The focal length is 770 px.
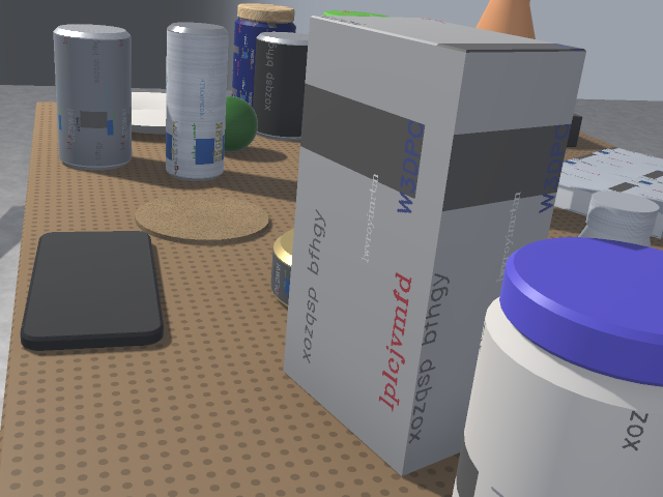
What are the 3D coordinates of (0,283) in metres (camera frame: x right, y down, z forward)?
(-0.954, 0.100, 2.194)

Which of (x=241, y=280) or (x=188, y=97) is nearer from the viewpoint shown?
(x=241, y=280)

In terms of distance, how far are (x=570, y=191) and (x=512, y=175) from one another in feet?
1.413

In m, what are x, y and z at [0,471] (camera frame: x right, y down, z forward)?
(-0.136, 0.091, 0.311)

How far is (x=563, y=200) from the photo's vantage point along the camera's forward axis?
71.3cm

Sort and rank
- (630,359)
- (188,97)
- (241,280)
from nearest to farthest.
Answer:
(630,359), (241,280), (188,97)

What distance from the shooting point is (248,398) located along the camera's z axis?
14.86 inches

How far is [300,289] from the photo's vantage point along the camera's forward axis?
376 mm

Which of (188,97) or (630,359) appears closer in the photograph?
(630,359)

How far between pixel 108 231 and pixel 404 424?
0.300 metres

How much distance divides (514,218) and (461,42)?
7.5 cm

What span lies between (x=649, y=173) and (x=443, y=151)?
1.862 feet

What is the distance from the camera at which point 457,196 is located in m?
0.288

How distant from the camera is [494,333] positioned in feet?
0.754

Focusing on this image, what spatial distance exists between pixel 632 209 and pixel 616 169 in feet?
1.511

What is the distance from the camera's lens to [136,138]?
812mm

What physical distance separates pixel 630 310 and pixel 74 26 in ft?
1.980

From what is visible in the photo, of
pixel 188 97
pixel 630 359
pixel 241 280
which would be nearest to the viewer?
pixel 630 359

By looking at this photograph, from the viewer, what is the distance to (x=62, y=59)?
659 mm

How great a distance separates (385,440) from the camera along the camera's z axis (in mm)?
337

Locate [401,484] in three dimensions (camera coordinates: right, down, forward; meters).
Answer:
(0.030, 0.101, 0.328)

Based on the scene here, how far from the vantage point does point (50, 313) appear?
16.62 inches
